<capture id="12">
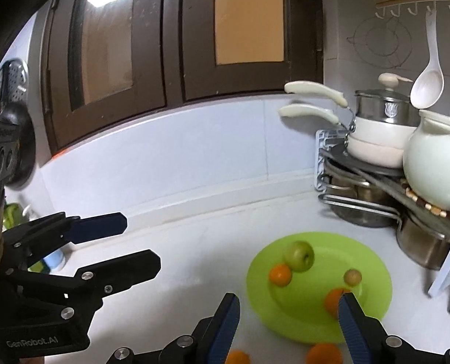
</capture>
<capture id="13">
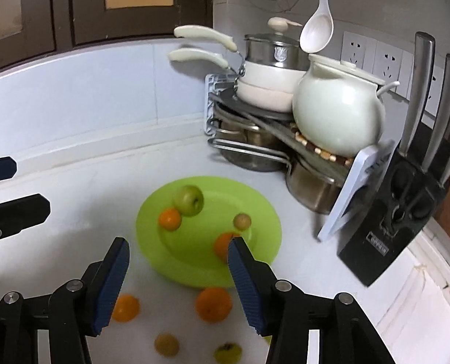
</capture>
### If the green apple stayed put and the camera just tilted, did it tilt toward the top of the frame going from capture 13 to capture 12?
Yes

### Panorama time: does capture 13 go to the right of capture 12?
Yes

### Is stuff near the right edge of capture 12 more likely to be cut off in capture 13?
No

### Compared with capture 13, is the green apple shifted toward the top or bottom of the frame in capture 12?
Bottom

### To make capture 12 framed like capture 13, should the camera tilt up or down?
Down

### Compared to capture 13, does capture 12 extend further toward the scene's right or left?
Left

